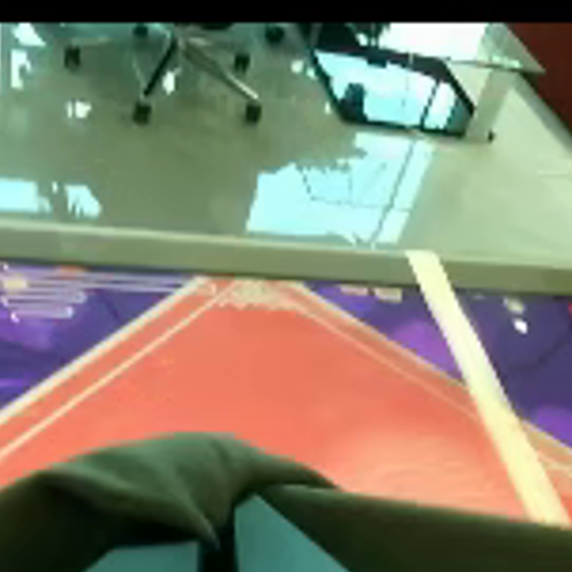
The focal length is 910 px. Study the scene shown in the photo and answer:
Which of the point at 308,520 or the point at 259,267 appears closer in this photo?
the point at 308,520

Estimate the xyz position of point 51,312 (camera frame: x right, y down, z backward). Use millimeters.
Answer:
(-258, 29, -988)

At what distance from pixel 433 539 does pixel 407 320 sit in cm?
96.9

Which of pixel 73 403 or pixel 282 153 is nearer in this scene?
pixel 73 403

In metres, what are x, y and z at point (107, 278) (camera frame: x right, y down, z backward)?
(-0.207, -0.009, -1.052)

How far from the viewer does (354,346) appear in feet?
3.420

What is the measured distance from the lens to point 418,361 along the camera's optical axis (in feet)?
3.429

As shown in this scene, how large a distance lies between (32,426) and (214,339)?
0.773 ft

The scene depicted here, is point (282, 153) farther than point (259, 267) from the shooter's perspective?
Yes

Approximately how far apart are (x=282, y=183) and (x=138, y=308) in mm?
1022

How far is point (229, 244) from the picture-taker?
1.123 metres

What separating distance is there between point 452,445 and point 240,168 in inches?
46.65

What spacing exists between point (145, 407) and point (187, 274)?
23.0 centimetres

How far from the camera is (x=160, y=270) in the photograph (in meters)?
1.083

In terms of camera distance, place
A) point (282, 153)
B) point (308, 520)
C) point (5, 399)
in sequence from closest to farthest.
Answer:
point (308, 520) → point (5, 399) → point (282, 153)

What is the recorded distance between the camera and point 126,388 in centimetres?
91.9

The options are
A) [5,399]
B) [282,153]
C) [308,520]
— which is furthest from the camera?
[282,153]

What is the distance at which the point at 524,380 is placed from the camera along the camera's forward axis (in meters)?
1.060

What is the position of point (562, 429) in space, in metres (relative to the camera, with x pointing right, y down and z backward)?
(0.299, 0.157, -1.005)

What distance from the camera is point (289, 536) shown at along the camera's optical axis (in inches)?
5.40

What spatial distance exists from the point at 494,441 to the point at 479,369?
0.367 feet

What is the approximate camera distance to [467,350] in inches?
42.56

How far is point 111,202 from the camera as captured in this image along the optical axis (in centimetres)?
179.6
